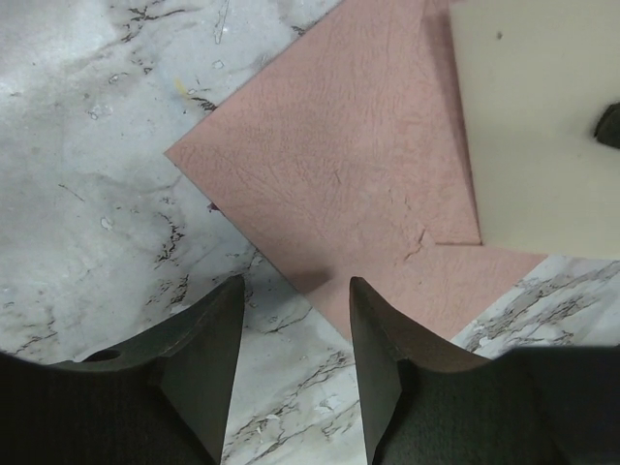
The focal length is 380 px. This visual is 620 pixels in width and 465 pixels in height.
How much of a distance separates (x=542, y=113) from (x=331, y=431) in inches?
7.09

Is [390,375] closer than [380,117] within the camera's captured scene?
Yes

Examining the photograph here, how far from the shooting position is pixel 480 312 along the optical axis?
203mm

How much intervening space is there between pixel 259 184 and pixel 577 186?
0.380ft

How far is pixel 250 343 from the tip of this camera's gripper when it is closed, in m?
0.038

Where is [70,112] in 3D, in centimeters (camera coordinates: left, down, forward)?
(7.3, -3.7, 11.3)

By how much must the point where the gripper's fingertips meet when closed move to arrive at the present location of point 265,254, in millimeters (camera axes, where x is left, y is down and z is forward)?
(12, -12, 2)

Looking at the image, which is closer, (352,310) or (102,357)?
(102,357)

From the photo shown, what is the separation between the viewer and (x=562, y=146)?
13.1cm

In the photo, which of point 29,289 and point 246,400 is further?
point 246,400

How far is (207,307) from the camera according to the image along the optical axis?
10.6 cm

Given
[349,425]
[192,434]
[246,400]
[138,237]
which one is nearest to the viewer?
[192,434]

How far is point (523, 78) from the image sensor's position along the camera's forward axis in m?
0.126

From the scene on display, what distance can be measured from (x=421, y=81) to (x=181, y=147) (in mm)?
91

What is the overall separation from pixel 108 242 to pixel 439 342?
0.112 metres

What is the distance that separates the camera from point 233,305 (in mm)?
125

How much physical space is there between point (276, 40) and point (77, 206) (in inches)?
3.33

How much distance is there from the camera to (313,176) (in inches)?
5.68

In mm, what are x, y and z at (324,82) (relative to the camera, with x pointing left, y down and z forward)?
(-4, -54, 132)

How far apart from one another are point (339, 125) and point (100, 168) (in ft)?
0.271

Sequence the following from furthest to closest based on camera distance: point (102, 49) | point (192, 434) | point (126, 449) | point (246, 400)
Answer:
point (246, 400) → point (102, 49) → point (192, 434) → point (126, 449)

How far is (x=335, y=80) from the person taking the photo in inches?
5.24

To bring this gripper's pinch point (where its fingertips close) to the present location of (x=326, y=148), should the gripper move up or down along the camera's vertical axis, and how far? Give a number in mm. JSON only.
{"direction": "up", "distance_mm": 52}

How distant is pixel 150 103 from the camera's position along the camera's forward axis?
118mm

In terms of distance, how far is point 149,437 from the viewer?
2.52 inches

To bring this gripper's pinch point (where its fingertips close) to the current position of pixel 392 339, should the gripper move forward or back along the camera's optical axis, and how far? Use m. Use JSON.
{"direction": "back", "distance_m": 0.065}

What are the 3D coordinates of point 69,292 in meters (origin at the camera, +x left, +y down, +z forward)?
(0.086, 0.019, 0.133)
